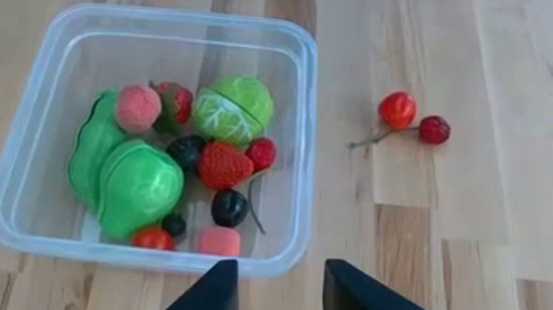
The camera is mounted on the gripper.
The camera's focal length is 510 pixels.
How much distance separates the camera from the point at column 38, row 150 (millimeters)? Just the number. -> 332
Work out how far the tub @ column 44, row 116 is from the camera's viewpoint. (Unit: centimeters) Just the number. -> 34.2
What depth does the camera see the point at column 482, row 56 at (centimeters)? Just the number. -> 43.6
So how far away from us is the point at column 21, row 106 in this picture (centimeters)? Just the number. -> 32.0
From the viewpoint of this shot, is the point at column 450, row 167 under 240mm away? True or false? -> False
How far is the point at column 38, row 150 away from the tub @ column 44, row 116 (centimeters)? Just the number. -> 2.6
